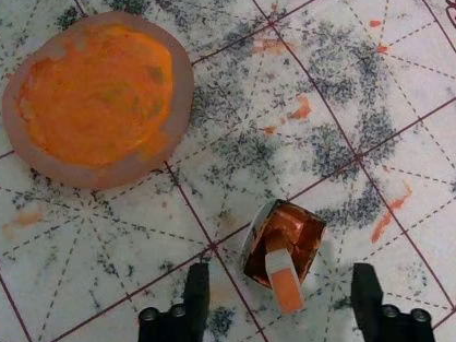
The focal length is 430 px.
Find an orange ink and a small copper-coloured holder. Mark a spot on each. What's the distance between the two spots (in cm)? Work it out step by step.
Orange ink: at (93, 105), depth ≈ 23.2 cm
Small copper-coloured holder: at (279, 219), depth ≈ 19.4 cm
Difference across the image ≈ 11.3 cm
Depth difference = 23.2 − 19.4 = 3.8 cm
Straight-line distance = √(difference across the image² + depth difference²) = √(11.3² + 3.8²) = 11.9 cm
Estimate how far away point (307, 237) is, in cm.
19.8
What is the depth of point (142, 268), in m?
0.224
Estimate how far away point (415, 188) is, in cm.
25.5
